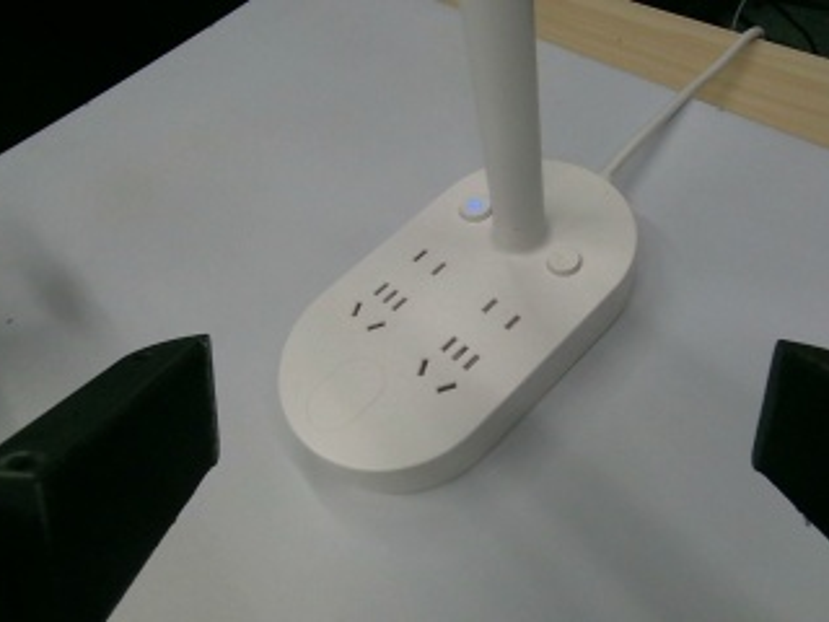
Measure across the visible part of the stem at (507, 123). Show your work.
True size ≈ 2.1 cm
Edge pixels: (477, 128), (539, 119)
Size in the image = √((539 - 477)² + (128 - 119)²) = 63 px
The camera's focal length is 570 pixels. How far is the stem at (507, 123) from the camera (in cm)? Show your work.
Distance from the camera = focal length × true size / size in the image = 570 × 2.1 / 63 = 19.0 cm
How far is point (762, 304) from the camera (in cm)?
24.3
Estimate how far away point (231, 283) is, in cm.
31.7
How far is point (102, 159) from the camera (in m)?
0.414
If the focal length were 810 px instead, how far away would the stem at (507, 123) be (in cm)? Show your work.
Distance from the camera = focal length × true size / size in the image = 810 × 2.1 / 63 = 27.0 cm
